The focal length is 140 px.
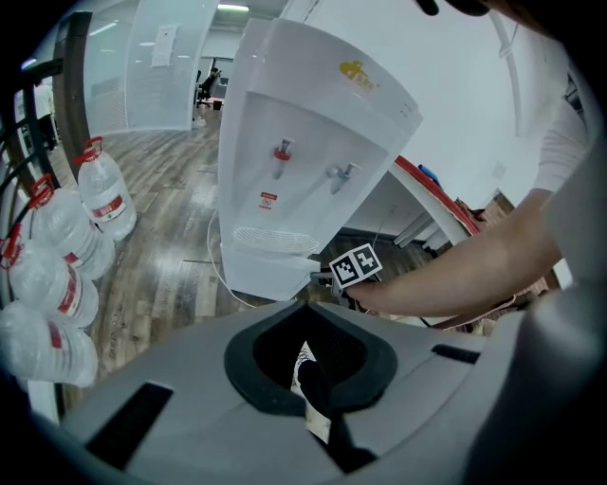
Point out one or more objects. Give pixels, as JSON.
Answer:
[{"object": "white plastic water dispenser", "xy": [304, 142]}]

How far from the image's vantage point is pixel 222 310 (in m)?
0.58

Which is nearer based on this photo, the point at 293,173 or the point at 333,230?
the point at 293,173

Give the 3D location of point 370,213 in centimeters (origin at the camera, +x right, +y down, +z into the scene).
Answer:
(53.9, -22.8, 107.8)

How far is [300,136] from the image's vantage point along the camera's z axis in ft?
0.61

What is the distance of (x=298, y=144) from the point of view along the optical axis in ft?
0.64

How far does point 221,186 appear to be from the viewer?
222 millimetres

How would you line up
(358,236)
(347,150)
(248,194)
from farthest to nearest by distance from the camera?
(358,236) > (248,194) > (347,150)

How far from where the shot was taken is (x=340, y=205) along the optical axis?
31.6cm

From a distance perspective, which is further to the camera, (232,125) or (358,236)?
(358,236)

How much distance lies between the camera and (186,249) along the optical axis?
2.202ft

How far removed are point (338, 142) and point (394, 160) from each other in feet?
0.39

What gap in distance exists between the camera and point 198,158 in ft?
3.96

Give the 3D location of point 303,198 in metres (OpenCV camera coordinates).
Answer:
(0.000, -0.095, 0.304)

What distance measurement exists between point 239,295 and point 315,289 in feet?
1.40

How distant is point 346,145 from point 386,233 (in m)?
1.44

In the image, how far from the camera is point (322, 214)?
35.2cm

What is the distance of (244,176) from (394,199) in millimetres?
1133
